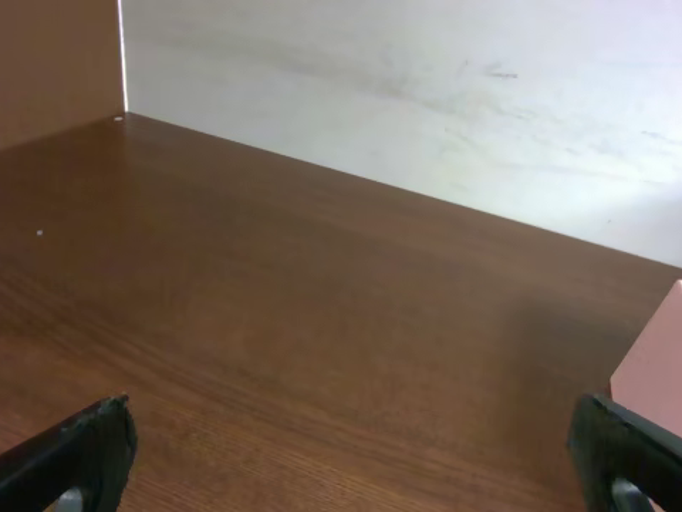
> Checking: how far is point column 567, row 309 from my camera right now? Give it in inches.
about 17.7 in
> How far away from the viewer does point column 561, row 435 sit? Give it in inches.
about 12.5 in
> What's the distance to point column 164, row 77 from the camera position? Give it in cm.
about 68.0 cm
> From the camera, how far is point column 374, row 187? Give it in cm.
about 62.8 cm
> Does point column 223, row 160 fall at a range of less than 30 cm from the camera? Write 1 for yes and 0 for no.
0
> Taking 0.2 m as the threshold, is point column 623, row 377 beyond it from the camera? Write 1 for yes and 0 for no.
1
